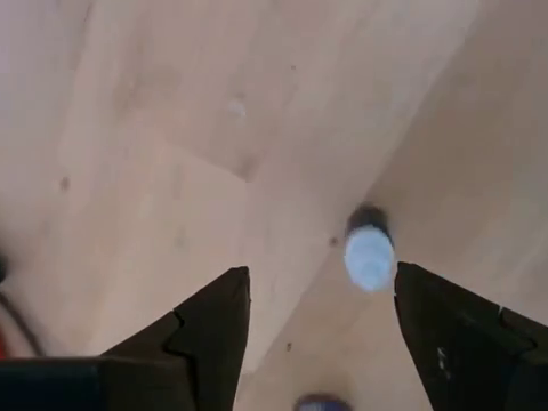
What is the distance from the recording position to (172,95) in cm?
17.1

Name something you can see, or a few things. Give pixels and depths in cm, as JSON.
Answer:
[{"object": "small whitish-topped bottle", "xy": [369, 254], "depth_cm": 14.0}]

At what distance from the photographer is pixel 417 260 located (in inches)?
6.58

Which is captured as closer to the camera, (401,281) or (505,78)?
(401,281)

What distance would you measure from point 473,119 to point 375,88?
0.134 ft

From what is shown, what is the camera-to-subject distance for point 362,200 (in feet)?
0.541

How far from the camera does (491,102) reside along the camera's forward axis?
0.463 ft

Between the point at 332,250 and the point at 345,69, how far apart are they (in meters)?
0.081

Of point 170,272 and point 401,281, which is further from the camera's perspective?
point 170,272

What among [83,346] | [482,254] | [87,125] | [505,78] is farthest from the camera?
[83,346]

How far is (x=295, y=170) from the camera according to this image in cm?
16.8

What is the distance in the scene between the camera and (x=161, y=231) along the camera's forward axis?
0.195 meters

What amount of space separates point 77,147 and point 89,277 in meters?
0.076

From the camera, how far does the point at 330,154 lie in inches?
6.39

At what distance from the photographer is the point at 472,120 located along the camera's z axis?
0.145 metres

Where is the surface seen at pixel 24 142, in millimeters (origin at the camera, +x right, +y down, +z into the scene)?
(-132, -34, 198)

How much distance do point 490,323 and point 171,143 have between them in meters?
0.152

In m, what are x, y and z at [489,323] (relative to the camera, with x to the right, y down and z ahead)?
(0.040, 0.022, 0.066)
